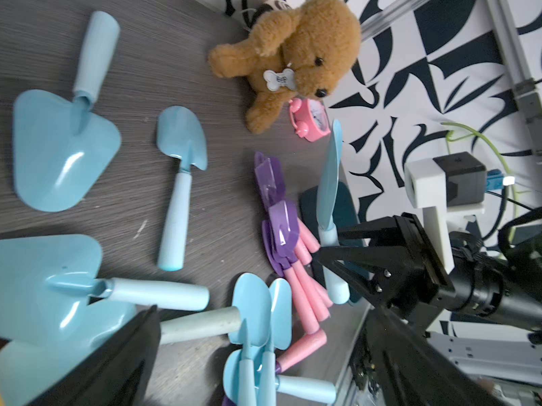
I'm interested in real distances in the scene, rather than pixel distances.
Query: How much distance lies between pixel (196, 265) and pixel (278, 193), point to point?
Result: Approximately 18.8 cm.
Query: How much distance lies between pixel (412, 65) and pixel (114, 376), point to point?
Result: Approximately 90.5 cm.
Query: How far away from the viewer does pixel (278, 193) sit?
Result: Approximately 40.4 cm.
Query: Next, the distance between pixel (494, 305) and pixel (415, 261).
Result: Approximately 8.5 cm.
Query: which is deeper pixel (494, 305) or pixel (349, 62)
Result: Pixel (349, 62).
